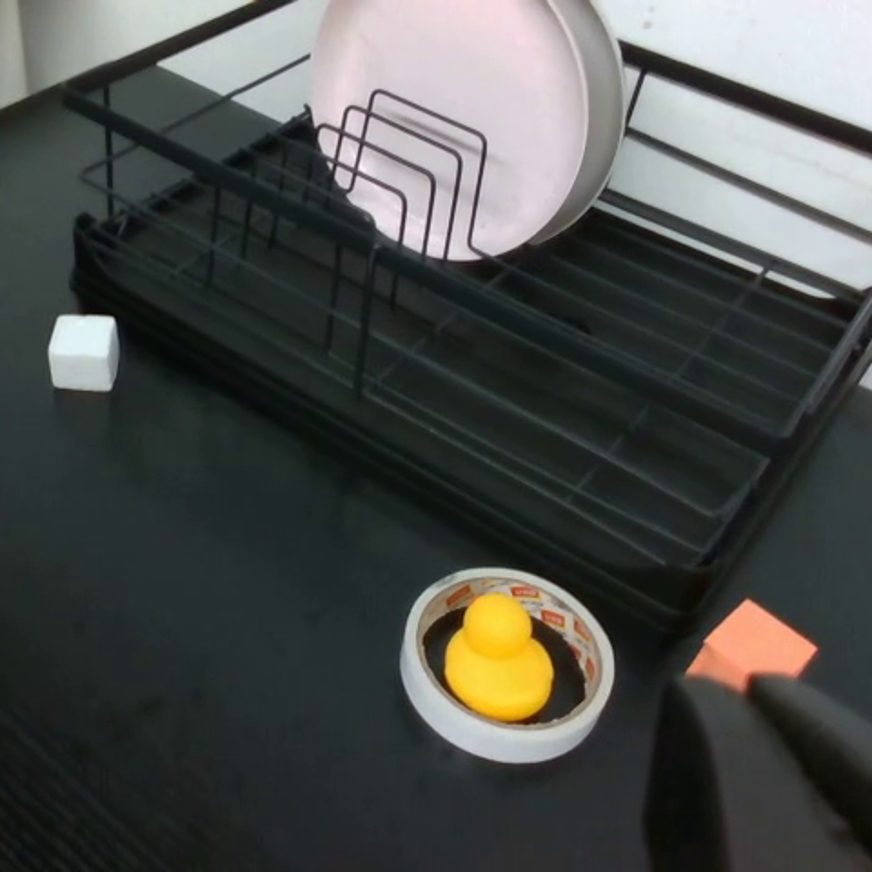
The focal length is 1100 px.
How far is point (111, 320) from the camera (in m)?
0.639
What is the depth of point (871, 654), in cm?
55.9
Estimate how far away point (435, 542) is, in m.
0.582
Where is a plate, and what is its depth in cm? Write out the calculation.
Pixel: (447, 109)
Edges: (318, 129), (587, 129)
Size in pixels = 587 - 318 = 269 px
Physical size ~ 17.4 cm
Depth = focal length * physical size / size in pixels = 1100 * 17.4 / 269 = 71.2 cm
